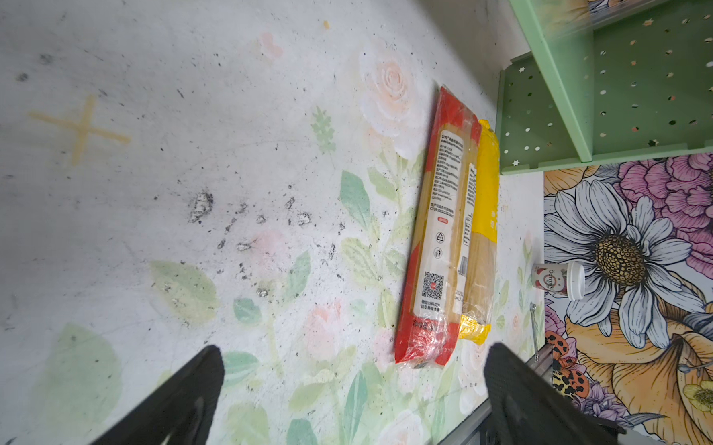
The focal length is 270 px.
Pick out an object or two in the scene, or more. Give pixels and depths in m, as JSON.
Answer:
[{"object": "paper cup", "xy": [557, 279], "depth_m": 0.545}, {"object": "yellow bag", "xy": [485, 225], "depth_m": 0.353}, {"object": "red-ended bag", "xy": [438, 233], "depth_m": 0.285}]

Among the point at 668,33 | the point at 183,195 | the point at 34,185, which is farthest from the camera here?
the point at 668,33

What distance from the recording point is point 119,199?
0.443 feet

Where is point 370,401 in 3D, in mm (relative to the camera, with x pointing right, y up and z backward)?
(13, -153, -257)

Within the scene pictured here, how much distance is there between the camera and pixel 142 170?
0.461ft

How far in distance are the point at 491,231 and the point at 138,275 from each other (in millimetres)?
365

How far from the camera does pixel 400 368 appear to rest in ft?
0.94

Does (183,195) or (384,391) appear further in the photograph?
(384,391)

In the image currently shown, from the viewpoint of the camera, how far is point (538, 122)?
0.41 m

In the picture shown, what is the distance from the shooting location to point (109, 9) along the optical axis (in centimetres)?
13.0

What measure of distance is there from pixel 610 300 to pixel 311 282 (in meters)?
0.74

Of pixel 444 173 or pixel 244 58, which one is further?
pixel 444 173

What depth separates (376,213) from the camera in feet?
0.85

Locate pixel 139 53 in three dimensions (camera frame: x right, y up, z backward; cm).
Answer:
(-11.4, 8.4, -13.8)

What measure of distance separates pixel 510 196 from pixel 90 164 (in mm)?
557

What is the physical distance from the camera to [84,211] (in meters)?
0.13

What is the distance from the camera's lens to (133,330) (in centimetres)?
14.0

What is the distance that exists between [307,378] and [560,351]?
29.27 inches
